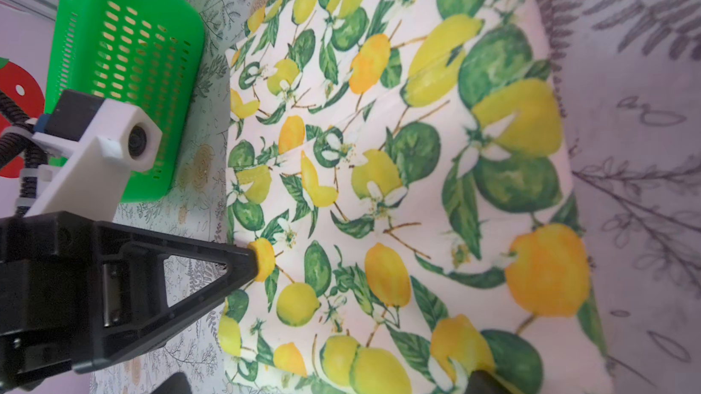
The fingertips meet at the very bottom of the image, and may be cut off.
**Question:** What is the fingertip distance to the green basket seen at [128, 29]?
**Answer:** Approx. 30.6 cm.

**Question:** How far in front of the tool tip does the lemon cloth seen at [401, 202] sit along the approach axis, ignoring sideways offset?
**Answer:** Approx. 5.6 cm.

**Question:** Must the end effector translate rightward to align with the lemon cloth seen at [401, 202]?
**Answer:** Yep.

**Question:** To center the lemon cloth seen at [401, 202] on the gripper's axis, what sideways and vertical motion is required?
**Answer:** 3.1 cm right; 4.1 cm up.

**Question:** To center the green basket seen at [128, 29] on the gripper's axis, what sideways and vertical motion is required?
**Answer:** 17.3 cm left; 12.0 cm up.

